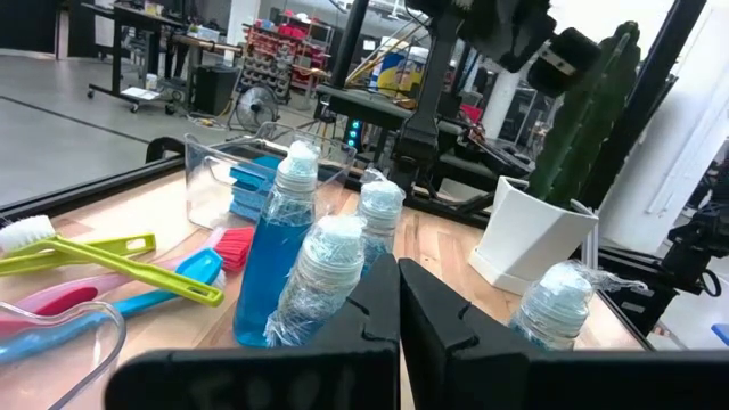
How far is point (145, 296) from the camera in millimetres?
315

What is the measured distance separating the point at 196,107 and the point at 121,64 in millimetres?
771

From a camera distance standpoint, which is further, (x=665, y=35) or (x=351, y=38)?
(x=351, y=38)

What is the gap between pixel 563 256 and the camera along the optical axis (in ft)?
1.673

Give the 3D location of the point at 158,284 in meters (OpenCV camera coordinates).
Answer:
(-0.181, 0.066, 0.317)

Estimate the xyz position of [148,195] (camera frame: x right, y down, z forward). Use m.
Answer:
(-0.299, -0.018, 0.500)

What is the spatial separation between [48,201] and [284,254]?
0.314 m

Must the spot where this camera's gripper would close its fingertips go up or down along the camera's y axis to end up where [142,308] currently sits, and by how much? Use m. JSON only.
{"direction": "down", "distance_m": 0.065}

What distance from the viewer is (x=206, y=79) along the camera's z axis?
11.514 feet

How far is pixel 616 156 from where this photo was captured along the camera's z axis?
2.218 feet

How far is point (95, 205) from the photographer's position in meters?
0.448

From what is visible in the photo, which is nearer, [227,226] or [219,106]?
[227,226]

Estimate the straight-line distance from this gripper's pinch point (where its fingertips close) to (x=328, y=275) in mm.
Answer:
74

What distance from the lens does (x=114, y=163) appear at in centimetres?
231.0

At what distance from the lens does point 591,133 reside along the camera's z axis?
1.502ft

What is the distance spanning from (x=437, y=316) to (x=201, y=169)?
1.466ft

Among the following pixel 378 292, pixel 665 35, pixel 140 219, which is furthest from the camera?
pixel 665 35

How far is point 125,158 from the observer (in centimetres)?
240.4

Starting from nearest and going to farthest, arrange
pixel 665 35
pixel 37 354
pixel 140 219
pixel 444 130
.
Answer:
pixel 37 354
pixel 140 219
pixel 665 35
pixel 444 130

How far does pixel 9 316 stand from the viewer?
253mm

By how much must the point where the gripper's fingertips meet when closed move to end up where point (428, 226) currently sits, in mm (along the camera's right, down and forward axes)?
(102, 14, 572)

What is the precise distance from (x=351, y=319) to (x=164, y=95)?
13.604 feet

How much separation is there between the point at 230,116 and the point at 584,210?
350.7 cm

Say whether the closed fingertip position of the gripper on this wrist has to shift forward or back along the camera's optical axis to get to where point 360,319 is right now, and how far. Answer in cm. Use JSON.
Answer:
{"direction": "back", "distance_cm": 4.2}

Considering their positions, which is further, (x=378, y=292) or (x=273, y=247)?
(x=273, y=247)

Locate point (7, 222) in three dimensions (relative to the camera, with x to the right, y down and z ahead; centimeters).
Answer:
(-35.1, 1.4, 35.6)

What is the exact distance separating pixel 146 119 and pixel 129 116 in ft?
0.422
